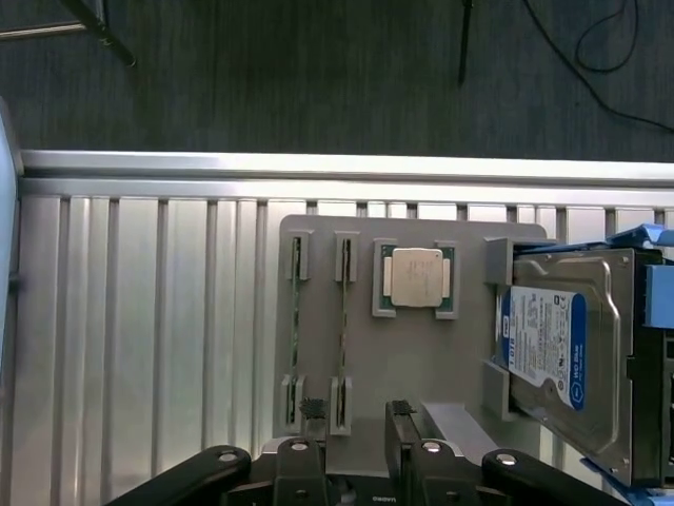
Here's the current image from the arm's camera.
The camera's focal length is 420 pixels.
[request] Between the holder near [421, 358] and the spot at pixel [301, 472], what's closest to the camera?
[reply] The spot at pixel [301, 472].
